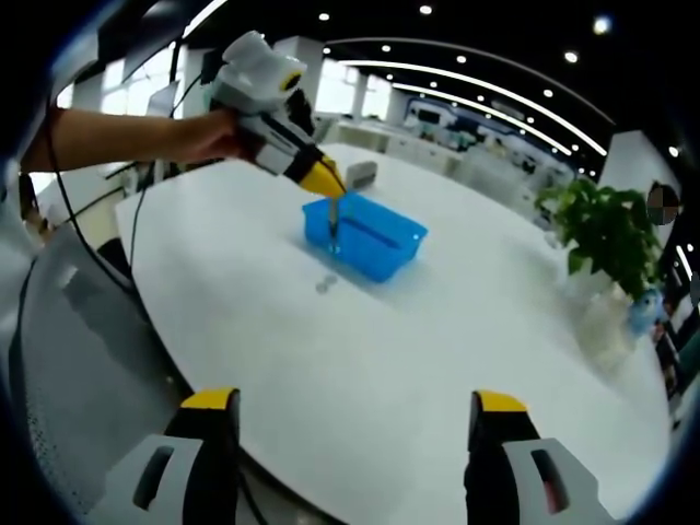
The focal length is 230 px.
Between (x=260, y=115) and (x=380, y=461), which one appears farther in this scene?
(x=260, y=115)

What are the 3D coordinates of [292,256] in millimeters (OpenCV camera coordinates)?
(-86, -30, 324)

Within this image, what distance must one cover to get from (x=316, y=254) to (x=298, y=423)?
0.772ft

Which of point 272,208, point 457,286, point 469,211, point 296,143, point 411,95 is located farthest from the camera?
point 411,95

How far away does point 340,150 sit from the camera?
0.98 meters

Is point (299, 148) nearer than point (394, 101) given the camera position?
Yes

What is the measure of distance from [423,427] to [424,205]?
1.775ft

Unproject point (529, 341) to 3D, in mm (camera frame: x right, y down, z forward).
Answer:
(269, 98, 267)

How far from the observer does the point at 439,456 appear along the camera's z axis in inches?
5.86

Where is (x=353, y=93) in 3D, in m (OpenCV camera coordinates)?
(0.027, -4.219, 4.081)

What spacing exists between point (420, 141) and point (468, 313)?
8.865 ft

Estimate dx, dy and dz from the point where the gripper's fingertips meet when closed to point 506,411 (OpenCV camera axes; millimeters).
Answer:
(61, -5, -56)

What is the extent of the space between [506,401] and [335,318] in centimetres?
19.9

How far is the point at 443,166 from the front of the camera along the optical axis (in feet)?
7.38

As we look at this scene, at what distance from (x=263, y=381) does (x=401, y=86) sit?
6.15 metres

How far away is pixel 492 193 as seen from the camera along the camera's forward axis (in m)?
1.22

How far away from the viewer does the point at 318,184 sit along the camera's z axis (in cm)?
21.5

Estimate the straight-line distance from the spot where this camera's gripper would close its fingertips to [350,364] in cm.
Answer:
9.1

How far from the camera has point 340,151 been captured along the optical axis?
3.118 feet

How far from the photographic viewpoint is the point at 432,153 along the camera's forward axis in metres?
2.25

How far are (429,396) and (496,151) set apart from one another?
5.44 m

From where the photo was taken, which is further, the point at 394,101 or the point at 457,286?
the point at 394,101

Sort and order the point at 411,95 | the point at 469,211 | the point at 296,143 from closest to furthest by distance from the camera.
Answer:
the point at 296,143 < the point at 469,211 < the point at 411,95

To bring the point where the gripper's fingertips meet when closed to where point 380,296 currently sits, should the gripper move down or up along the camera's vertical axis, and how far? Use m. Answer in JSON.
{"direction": "up", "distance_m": 0.037}

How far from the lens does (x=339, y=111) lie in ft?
13.41

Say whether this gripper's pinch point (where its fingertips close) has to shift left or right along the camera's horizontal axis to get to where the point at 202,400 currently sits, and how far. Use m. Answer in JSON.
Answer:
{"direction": "left", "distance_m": 0.071}

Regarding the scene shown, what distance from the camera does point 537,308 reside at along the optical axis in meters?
0.33
